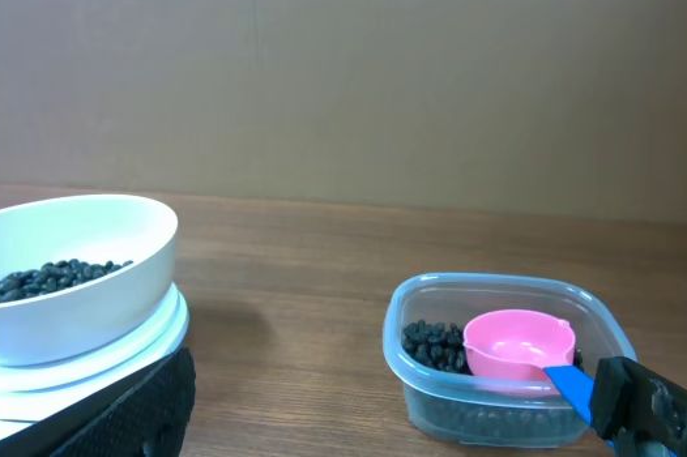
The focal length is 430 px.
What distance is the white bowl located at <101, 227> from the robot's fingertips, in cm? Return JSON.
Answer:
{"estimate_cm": 39.0}
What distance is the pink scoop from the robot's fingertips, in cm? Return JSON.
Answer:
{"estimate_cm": 23.9}
